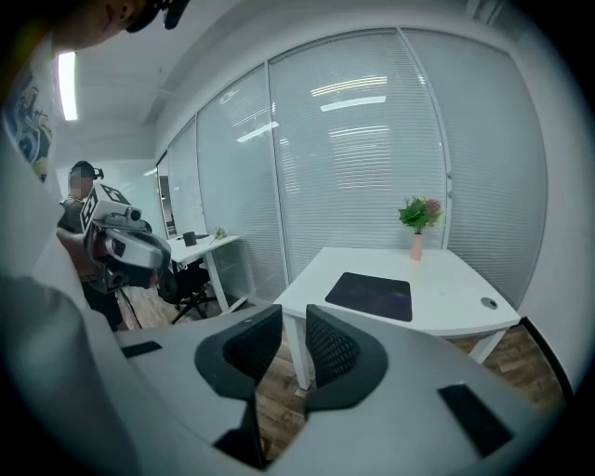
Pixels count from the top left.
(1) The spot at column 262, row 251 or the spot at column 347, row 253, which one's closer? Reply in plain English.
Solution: It's the spot at column 347, row 253.
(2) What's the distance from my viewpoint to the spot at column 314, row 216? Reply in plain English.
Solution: It's about 97.2 cm away.
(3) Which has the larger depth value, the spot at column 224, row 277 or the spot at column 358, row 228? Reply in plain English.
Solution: That would be the spot at column 224, row 277.
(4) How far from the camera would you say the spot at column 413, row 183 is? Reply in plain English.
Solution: 64.5 cm or so.
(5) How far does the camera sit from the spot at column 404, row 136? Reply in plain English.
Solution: That's 58.9 cm.
